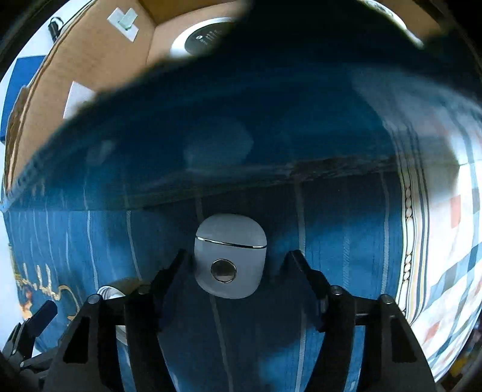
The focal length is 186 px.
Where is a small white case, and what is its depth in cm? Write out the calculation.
Pixel: (230, 259)
Endpoints: (193, 250), (265, 261)
Apparent span = sqrt((265 - 193)^2 + (261 - 250)^2) = 73 px
Physical span: about 4.3 cm
Distance = focal length * physical span / apparent span = 186 * 4.3 / 73 = 11.0 cm
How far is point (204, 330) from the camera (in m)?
0.128
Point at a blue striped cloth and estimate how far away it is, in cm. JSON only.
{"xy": [346, 226], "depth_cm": 11.3}
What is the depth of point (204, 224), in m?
0.109
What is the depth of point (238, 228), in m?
0.106
